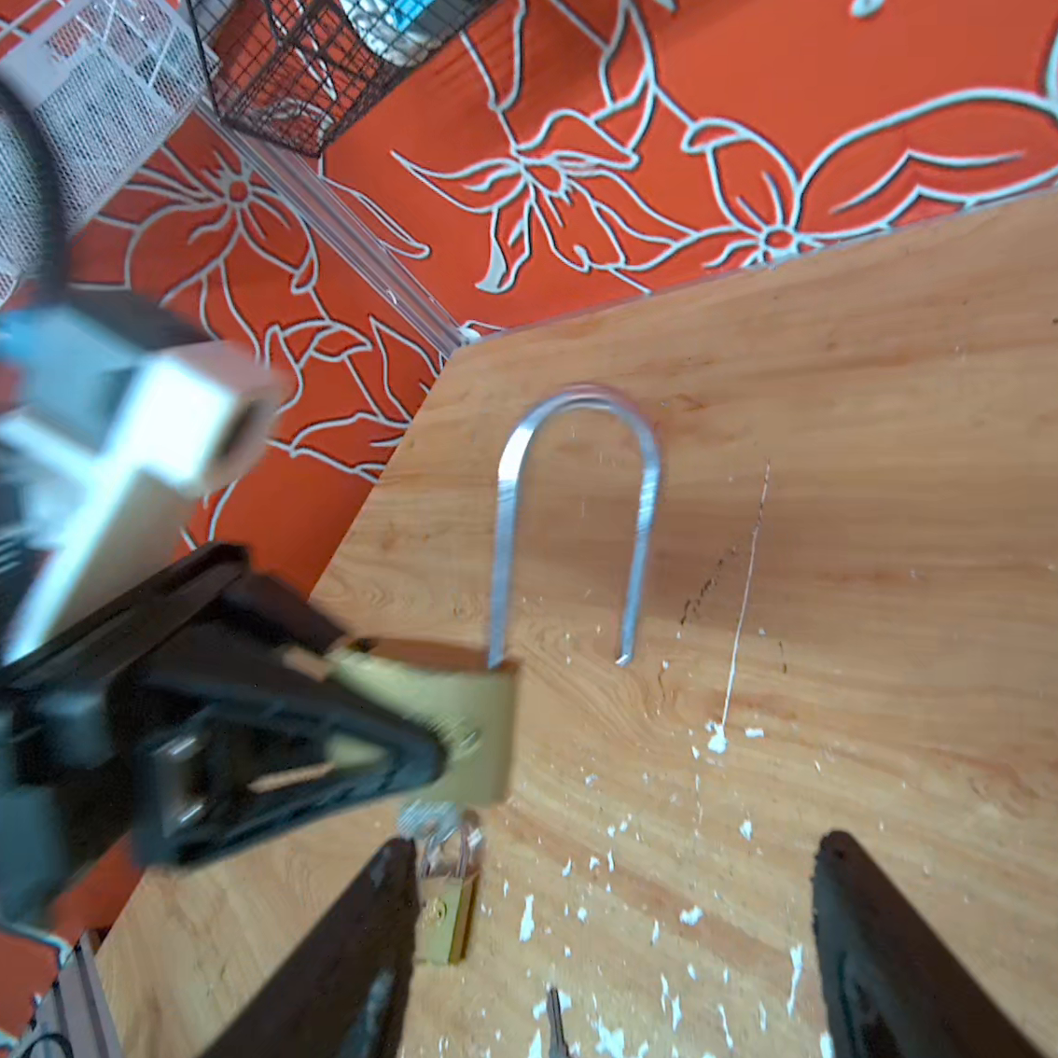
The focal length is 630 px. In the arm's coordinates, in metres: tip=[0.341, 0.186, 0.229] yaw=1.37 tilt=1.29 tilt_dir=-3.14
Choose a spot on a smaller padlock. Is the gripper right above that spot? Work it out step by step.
Smaller padlock: at (449, 866)
Spot straight below the gripper: (959, 1018)
Offset right in the picture ≈ -0.272 m
Offset up in the picture ≈ 0.089 m
Picture right, in the arm's axes = (cos(yaw), sin(yaw)) = (cos(1.37), sin(1.37)) = (0.199, 0.980)
Picture up, in the arm's axes = (-sin(yaw), cos(yaw)) = (-0.980, 0.199)
Move = offset right × picture right + offset up × picture up = -0.272 × (0.199, 0.980) + 0.089 × (-0.980, 0.199) = (-0.141, -0.249) m
Target = tip + move = (0.341, 0.186) + (-0.141, -0.249) = (0.200, -0.063) m
Length of the move = √((-0.141)² + (-0.249)²) = 0.286 m
Lined up (within 0.02 m)? 0.286 ≥ 0.02, so no
